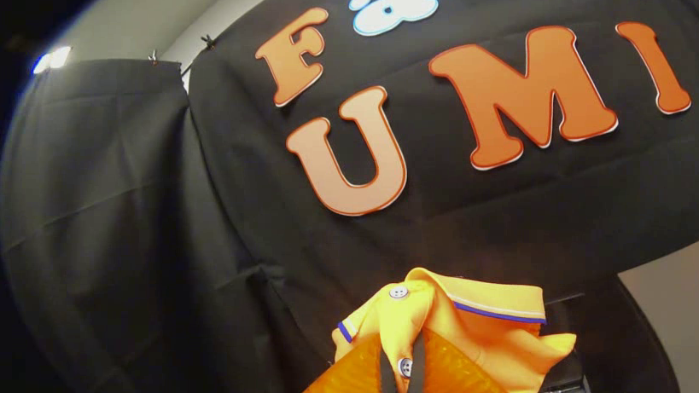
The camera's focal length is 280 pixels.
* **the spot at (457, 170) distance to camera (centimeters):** 58.5
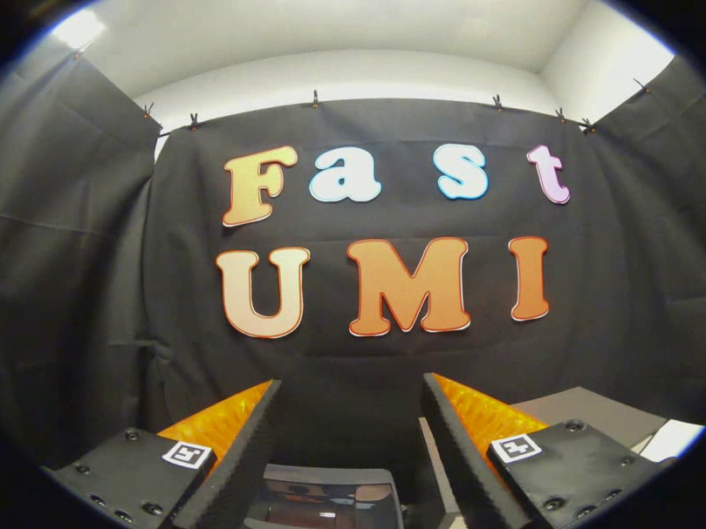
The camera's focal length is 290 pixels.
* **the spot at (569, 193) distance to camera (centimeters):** 85.7
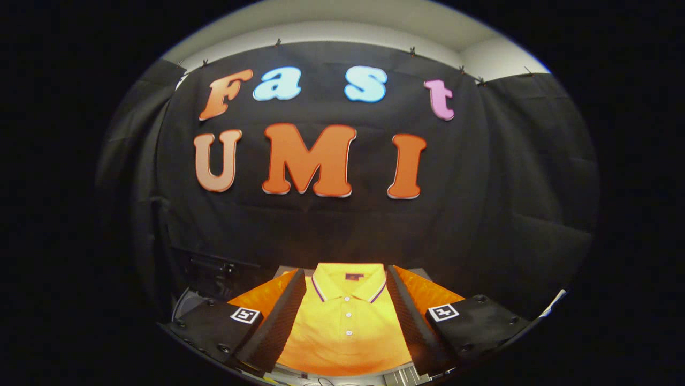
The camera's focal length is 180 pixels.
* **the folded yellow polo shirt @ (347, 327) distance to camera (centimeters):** 20.5
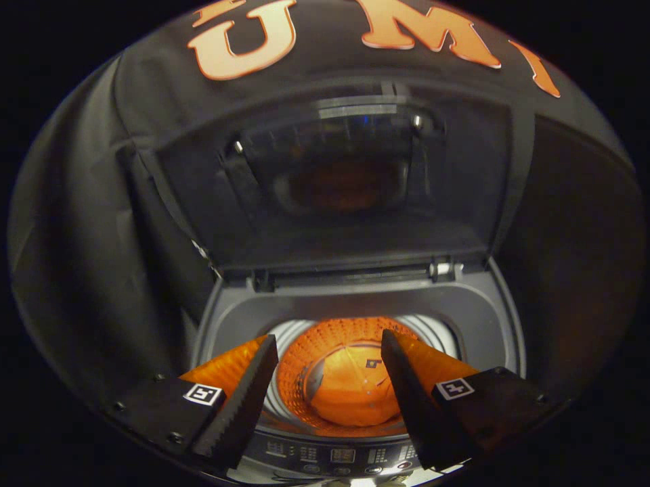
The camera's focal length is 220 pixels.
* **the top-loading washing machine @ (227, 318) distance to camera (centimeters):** 35.7
